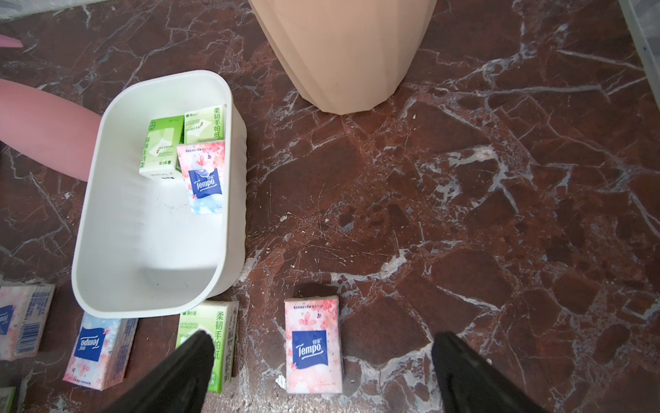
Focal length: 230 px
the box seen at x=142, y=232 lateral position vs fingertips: 231 millimeters to the left
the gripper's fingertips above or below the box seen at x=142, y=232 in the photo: below
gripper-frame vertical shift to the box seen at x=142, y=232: 71 millimeters down
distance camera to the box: 296 millimeters
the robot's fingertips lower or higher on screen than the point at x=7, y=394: higher
